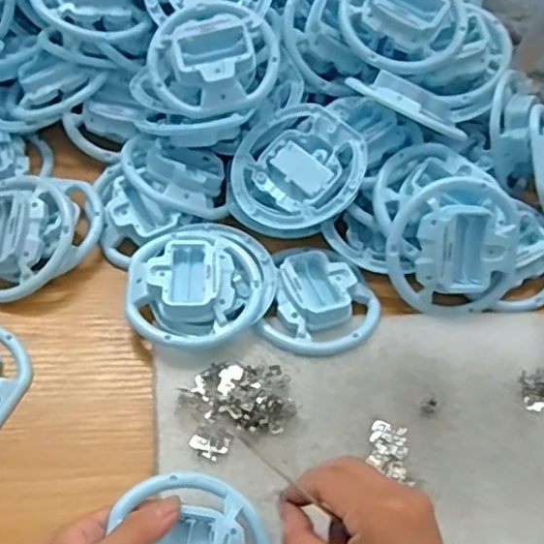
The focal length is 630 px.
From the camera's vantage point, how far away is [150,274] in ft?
1.494

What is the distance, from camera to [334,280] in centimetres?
48.7

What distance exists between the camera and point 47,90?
1.799 feet

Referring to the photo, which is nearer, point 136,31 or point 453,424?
point 453,424

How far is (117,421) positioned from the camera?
0.425m

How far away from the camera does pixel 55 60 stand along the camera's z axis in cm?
56.4

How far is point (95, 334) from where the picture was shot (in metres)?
0.465

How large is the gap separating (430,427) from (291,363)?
10.4 centimetres

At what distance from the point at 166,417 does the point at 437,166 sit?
0.277 metres

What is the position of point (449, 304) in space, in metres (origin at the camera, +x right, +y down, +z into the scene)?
(0.136, 0.026, 0.499)

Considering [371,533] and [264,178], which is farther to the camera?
[264,178]

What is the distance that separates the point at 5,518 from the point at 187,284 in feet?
0.653

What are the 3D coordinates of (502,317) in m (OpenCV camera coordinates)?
(0.176, 0.037, 0.498)

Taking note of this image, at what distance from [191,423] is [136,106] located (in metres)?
0.287

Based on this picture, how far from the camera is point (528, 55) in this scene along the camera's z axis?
2.110 ft

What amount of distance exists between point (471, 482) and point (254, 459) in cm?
14.3

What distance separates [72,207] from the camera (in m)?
0.494

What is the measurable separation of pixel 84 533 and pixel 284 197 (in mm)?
290

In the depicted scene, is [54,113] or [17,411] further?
[54,113]

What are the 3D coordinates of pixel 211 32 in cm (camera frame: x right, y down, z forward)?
(-4.8, -18.5, 50.8)

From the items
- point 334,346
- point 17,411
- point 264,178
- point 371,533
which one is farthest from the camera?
point 264,178

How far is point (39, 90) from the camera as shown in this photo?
54.7 centimetres

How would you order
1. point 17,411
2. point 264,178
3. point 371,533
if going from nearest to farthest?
point 371,533
point 17,411
point 264,178
